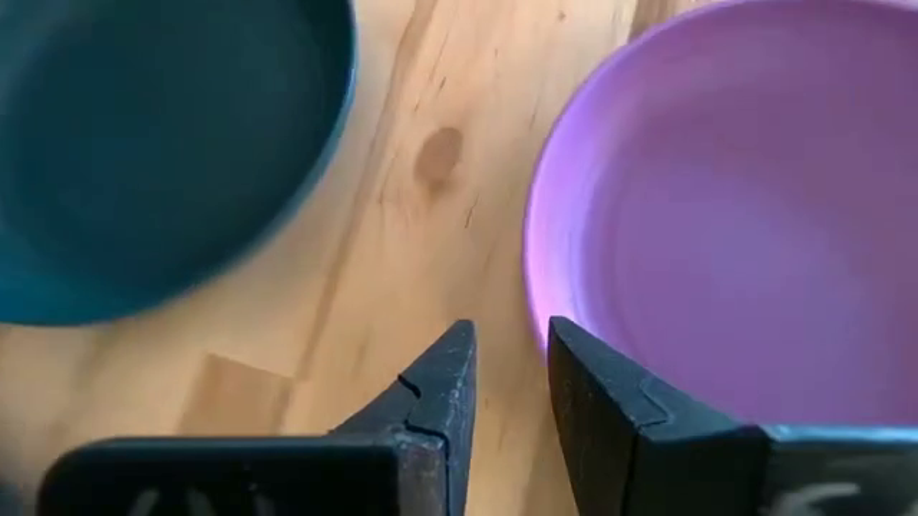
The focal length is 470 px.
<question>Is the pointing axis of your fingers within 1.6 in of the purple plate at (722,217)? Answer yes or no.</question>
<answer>No</answer>
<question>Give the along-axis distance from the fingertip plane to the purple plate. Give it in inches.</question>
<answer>The purple plate: 3.1 in.</answer>
